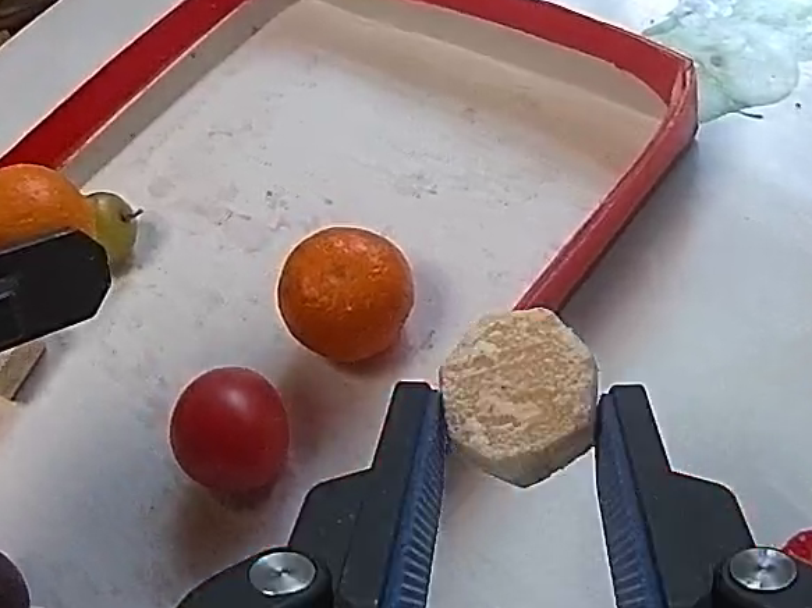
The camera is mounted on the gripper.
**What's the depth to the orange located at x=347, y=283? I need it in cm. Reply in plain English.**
The orange located at x=347, y=283 lies at roughly 21.6cm from the camera.

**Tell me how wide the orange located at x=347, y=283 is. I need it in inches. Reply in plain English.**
A grasp on the orange located at x=347, y=283 requires a jaw opening of about 1.4in.

